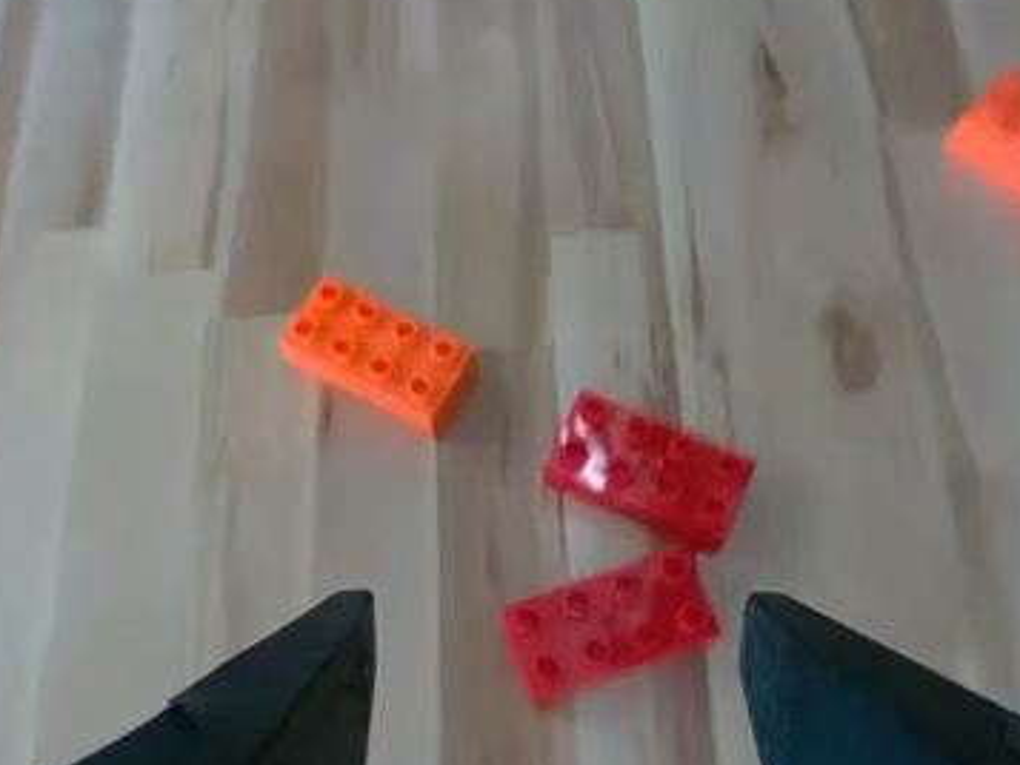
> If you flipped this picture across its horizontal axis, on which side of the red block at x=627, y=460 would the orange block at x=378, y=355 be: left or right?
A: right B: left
B
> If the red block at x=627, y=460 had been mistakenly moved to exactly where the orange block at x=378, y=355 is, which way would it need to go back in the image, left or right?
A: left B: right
B
